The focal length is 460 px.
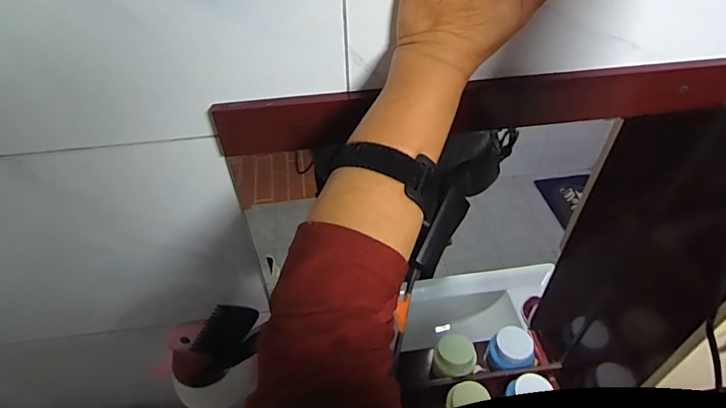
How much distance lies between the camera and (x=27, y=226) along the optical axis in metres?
0.981

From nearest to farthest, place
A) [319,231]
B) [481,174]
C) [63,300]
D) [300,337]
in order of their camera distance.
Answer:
1. [300,337]
2. [319,231]
3. [481,174]
4. [63,300]

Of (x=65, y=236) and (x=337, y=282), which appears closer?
(x=337, y=282)

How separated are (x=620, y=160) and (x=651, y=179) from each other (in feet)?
0.185

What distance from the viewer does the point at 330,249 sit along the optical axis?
0.278m

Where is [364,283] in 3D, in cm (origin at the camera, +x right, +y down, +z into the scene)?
(0.1, 4.7, 27.3)

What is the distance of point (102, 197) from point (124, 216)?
0.283ft

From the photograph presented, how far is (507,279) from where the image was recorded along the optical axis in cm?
147.1

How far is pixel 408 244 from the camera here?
31.6cm

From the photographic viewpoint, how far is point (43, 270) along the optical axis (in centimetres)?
101.0

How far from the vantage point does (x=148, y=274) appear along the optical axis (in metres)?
1.334

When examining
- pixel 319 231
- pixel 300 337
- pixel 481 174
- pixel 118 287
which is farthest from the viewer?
pixel 118 287

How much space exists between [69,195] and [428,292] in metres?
1.106

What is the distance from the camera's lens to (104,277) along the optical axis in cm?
120.0

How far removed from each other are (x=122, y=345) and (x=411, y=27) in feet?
4.128

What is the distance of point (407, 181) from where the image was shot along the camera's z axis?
1.018 ft

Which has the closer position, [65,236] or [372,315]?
[372,315]

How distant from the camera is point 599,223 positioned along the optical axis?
729 millimetres

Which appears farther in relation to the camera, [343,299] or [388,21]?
[388,21]

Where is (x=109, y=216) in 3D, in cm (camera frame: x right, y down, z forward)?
(-67.1, 3.4, 121.8)

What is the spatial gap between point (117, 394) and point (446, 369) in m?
0.908

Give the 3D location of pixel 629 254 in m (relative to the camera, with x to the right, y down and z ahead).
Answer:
(0.405, 0.077, 0.697)

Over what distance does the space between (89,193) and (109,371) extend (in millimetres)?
477
